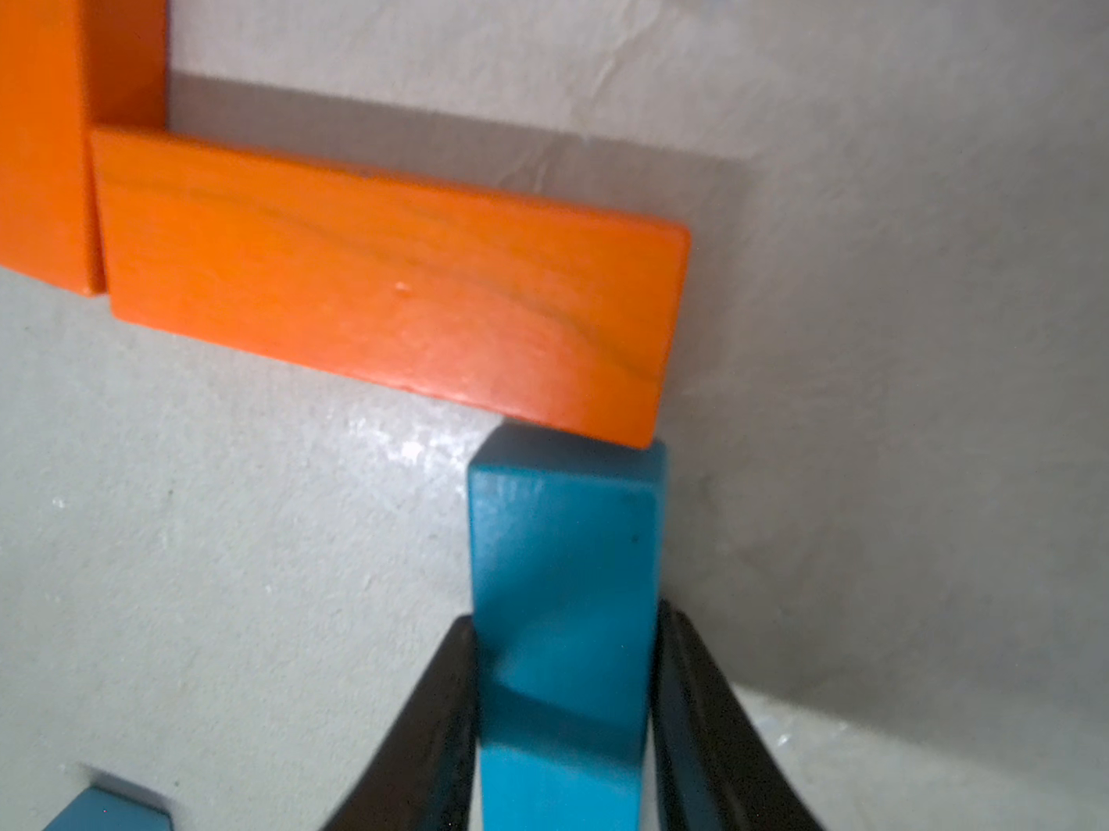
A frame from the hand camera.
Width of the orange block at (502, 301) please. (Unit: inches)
1.1 inches
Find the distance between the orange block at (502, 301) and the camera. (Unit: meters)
0.071 meters
